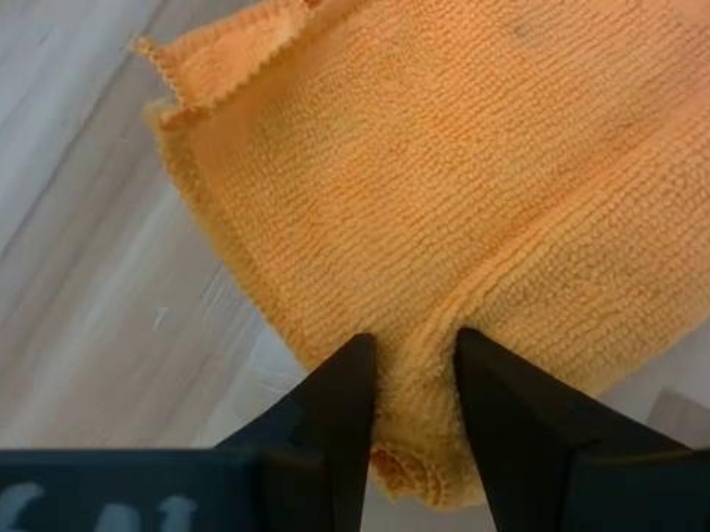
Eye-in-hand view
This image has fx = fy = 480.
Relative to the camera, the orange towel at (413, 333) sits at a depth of 10.7 centimetres.
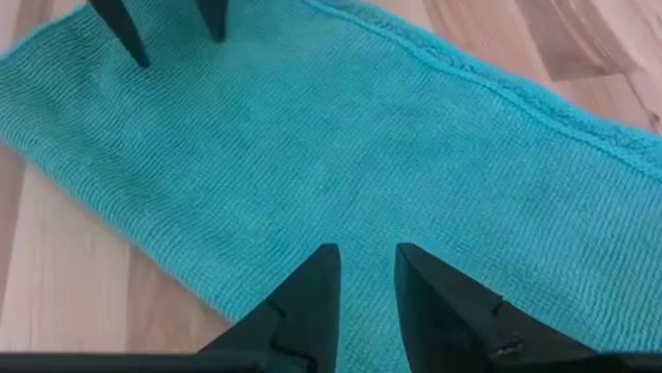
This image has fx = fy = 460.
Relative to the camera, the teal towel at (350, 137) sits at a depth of 17.9 centimetres.
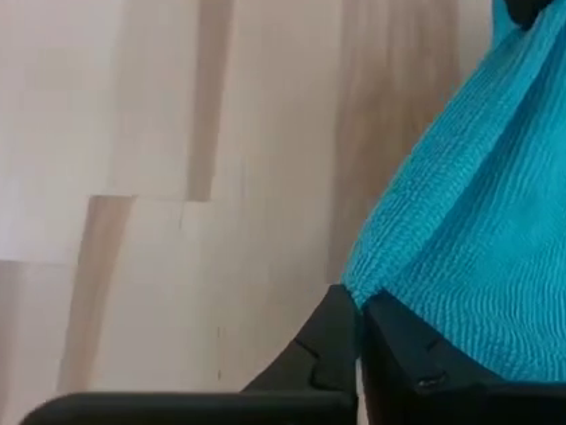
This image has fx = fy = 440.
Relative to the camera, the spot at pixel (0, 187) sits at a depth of 16.6 centimetres.
